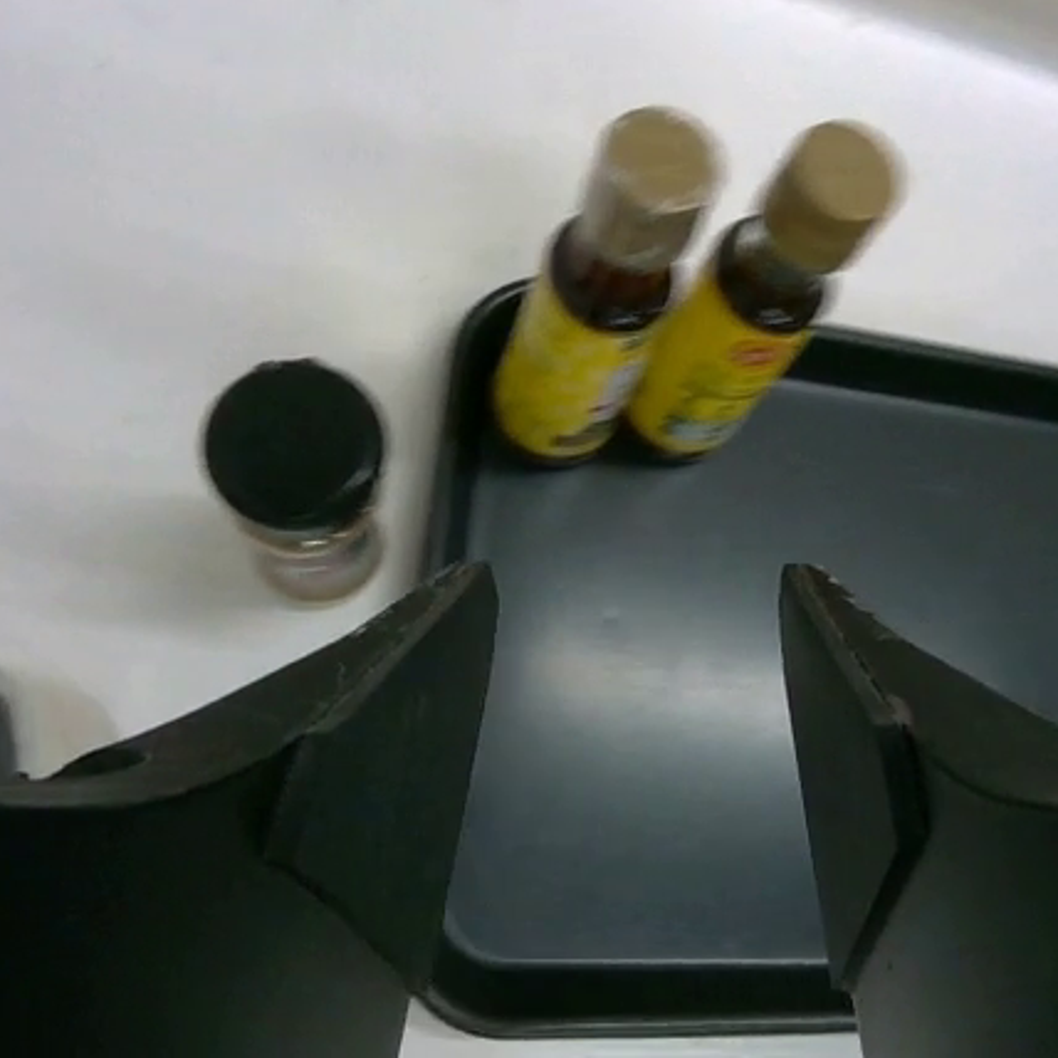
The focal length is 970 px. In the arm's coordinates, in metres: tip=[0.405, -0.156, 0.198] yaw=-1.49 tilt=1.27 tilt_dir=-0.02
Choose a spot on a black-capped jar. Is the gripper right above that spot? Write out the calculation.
Black-capped jar: pixel (295, 438)
Where the gripper would land: (478, 727)
Error right in the picture ≈ -0.058 m
Error up in the picture ≈ 0.050 m
Picture right, in the arm's axes = (cos(yaw), sin(yaw)) = (cos(-1.49), sin(-1.49)) = (0.081, -0.997)
Picture up, in the arm's axes = (-sin(yaw), cos(yaw)) = (0.997, 0.081)
Move = error right × picture right + error up × picture up = -0.058 × (0.081, -0.997) + 0.050 × (0.997, 0.081) = (0.045, 0.062) m
Goal = tip + move = (0.405, -0.156) + (0.045, 0.062) = (0.450, -0.094) m
Distance to move = √(0.045² + 0.062²) = 0.077 m
Lined up (within 0.02 m)? 0.077 ≥ 0.02, so no
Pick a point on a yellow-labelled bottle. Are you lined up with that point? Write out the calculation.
Yellow-labelled bottle: pixel (596, 297)
Where the gripper would land: (478, 727)
Error right in the picture ≈ 0.009 m
Error up in the picture ≈ 0.094 m
Picture right, in the arm's axes = (cos(yaw), sin(yaw)) = (cos(-1.49), sin(-1.49)) = (0.081, -0.997)
Picture up, in the arm's axes = (-sin(yaw), cos(yaw)) = (0.997, 0.081)
Move = error right × picture right + error up × picture up = 0.009 × (0.081, -0.997) + 0.094 × (0.997, 0.081) = (0.094, -0.001) m
Goal = tip + move = (0.405, -0.156) + (0.094, -0.001) = (0.499, -0.157) m
Distance to move = √(0.094² + (-0.001)²) = 0.094 m
Lined up (within 0.02 m)? 0.094 ≥ 0.02, so no
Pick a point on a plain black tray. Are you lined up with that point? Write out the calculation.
Plain black tray: pixel (1054, 527)
Where the gripper would land: (478, 727)
Error right in the picture ≈ 0.229 m
Error up in the picture ≈ 0.087 m
Picture right, in the arm's axes = (cos(yaw), sin(yaw)) = (cos(-1.49), sin(-1.49)) = (0.081, -0.997)
Picture up, in the arm's axes = (-sin(yaw), cos(yaw)) = (0.997, 0.081)
Move = error right × picture right + error up × picture up = 0.229 × (0.081, -0.997) + 0.087 × (0.997, 0.081) = (0.105, -0.221) m
Goal = tip + move = (0.405, -0.156) + (0.105, -0.221) = (0.510, -0.377) m
Distance to move = √(0.105² + (-0.221)²) = 0.245 m
Lined up (within 0.02 m)? 0.245 ≥ 0.02, so no
